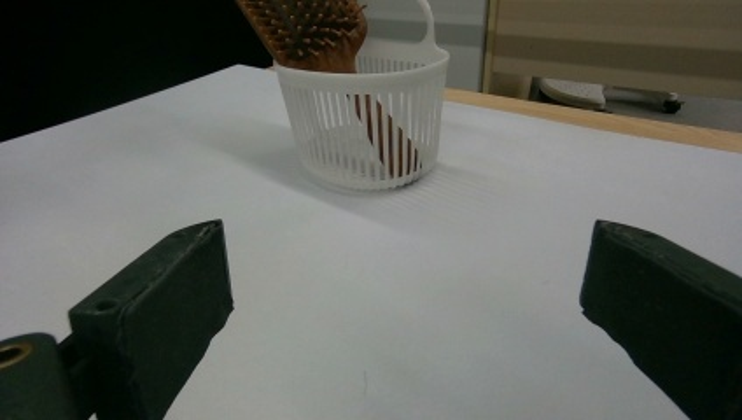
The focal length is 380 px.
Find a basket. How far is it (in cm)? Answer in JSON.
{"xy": [364, 116], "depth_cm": 26.5}
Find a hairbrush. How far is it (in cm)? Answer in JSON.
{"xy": [310, 30], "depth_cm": 28.8}
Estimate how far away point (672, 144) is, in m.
0.332
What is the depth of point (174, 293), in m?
0.067
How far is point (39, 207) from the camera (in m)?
0.328
